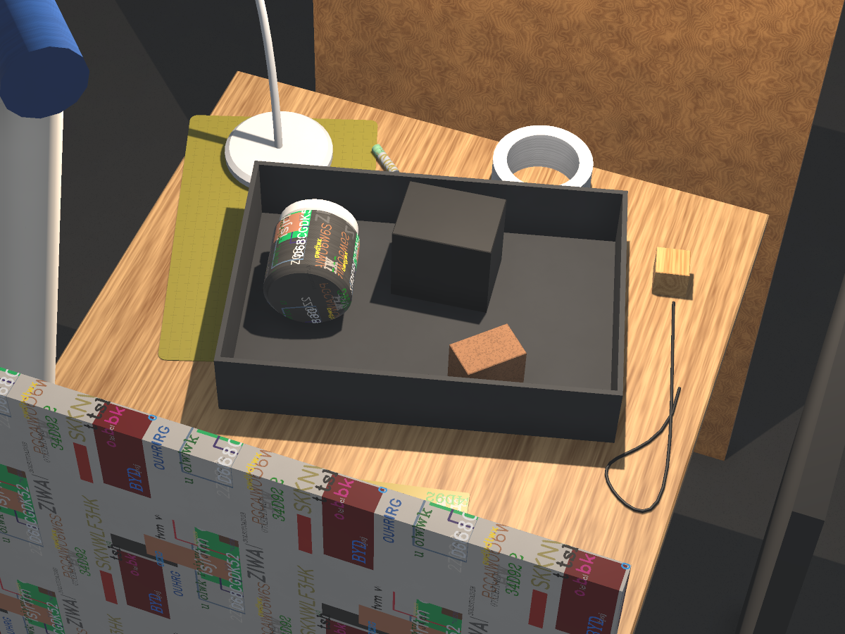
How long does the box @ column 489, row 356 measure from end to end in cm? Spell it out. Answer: seven centimetres
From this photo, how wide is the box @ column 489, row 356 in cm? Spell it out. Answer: five centimetres
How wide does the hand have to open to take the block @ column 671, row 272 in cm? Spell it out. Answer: four centimetres
